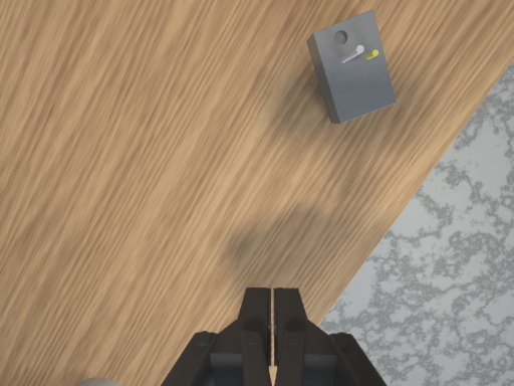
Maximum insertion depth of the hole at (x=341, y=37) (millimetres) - 10 millimeters
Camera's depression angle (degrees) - 76 degrees
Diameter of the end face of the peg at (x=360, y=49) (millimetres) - 7 millimeters
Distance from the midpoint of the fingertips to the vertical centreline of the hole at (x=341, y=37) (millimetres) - 172 millimeters
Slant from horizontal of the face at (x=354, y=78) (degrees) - 0 degrees
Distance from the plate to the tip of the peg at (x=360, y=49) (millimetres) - 50 millimeters
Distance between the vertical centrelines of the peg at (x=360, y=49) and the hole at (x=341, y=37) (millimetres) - 21 millimeters
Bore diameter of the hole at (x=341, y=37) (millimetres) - 13 millimeters
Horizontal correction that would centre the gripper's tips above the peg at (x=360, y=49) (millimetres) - 156 millimeters
